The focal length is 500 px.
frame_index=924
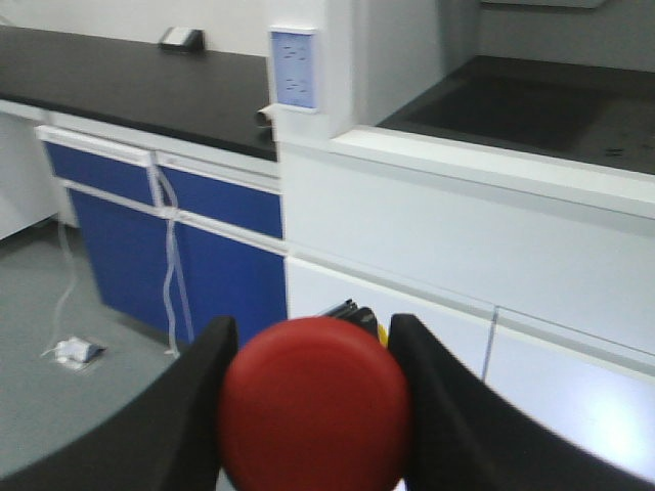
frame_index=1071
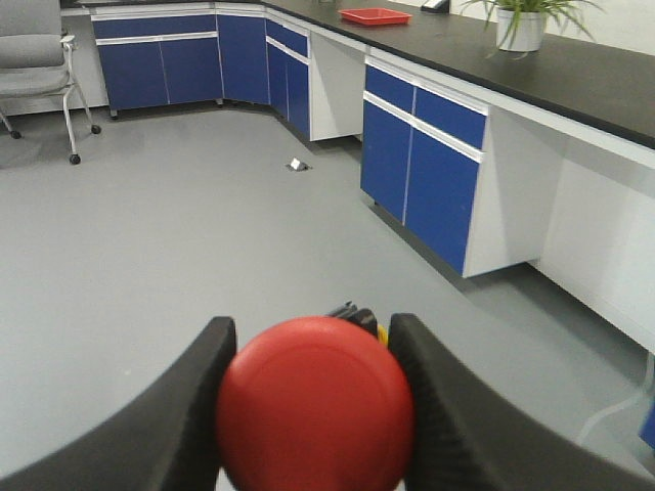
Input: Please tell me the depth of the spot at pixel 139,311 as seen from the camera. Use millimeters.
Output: 1741
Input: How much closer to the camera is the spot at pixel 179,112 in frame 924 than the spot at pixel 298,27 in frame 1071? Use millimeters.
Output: 1610
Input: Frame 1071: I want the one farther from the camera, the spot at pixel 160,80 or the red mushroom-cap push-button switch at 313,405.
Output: spot at pixel 160,80
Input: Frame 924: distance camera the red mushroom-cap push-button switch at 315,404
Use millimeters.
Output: 89
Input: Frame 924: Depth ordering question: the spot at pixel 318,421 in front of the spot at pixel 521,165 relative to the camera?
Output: Yes.
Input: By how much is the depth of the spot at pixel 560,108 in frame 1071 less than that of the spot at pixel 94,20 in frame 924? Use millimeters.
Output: 754
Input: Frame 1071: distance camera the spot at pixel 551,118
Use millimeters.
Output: 1244
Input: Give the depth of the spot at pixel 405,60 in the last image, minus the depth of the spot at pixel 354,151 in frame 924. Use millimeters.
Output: 1110
